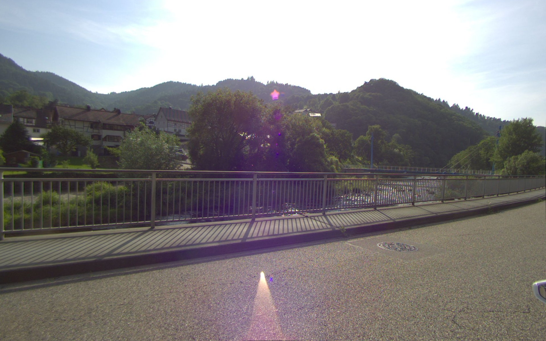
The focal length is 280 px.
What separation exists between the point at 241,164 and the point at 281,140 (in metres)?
9.23

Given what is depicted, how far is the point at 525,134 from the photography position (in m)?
71.6

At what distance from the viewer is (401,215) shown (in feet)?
27.8

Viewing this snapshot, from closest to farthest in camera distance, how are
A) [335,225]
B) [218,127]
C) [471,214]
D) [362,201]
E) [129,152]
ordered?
[335,225]
[362,201]
[471,214]
[129,152]
[218,127]

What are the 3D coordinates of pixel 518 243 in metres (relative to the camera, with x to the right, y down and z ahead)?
(5.30, 1.49, 6.10)

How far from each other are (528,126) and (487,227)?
88646 millimetres

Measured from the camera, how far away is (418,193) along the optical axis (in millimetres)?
11425

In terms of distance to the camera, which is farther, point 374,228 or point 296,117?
point 296,117

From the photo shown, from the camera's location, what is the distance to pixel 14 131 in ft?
150

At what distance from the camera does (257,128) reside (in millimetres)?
44615

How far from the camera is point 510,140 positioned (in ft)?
233

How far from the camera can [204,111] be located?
46669 millimetres

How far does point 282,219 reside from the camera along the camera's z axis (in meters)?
7.19

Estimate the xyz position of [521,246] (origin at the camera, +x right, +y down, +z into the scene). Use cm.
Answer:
(518, 150, 588)

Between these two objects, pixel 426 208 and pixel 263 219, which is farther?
pixel 426 208

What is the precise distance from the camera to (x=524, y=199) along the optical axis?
49.8ft

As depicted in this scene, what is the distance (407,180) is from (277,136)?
123 ft

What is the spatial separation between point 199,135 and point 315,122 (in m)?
27.8

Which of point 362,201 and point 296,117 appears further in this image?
point 296,117

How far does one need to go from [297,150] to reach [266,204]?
44438mm

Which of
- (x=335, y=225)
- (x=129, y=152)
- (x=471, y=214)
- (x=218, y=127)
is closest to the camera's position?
(x=335, y=225)

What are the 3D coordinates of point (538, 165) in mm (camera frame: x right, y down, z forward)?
(52811, -1400, 56131)

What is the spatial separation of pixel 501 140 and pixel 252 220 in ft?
304
